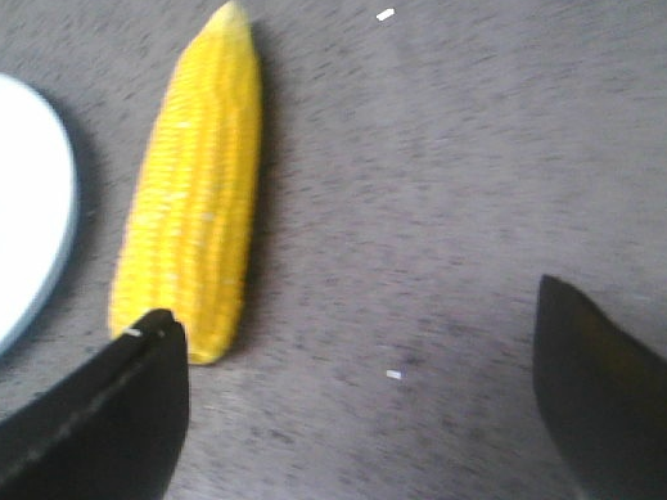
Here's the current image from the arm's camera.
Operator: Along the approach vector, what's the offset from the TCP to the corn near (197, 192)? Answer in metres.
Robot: 0.147 metres
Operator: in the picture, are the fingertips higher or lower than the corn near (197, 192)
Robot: lower
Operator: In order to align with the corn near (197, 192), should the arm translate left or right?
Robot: left
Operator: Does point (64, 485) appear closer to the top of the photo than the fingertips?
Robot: no
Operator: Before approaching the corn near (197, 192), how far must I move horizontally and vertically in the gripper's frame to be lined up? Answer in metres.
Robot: 0.069 metres left, then 0.028 metres down
